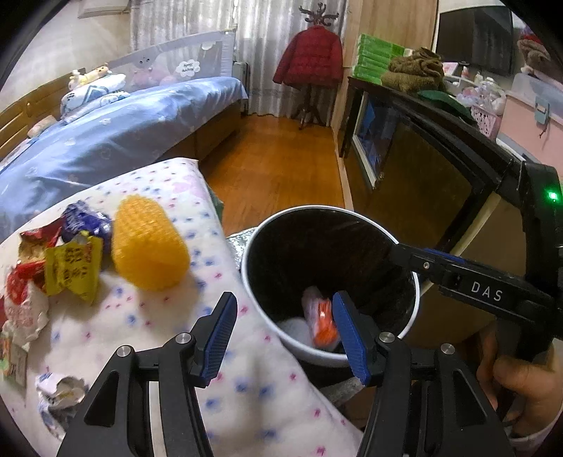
Question: The flowered quilt at (x=246, y=369) is less than 70 mm from camera, true?
A: Yes
B: No
Answer: B

Question: I'm trying to tell which is farther from the camera, the dark cabinet at (x=421, y=148) or the point at (x=196, y=234).
A: the dark cabinet at (x=421, y=148)
B: the point at (x=196, y=234)
Answer: A

Question: What's the distance to the orange-and-white wrapper at (x=322, y=321) from the camera position?
A: 315 mm
B: 574 mm
Answer: A

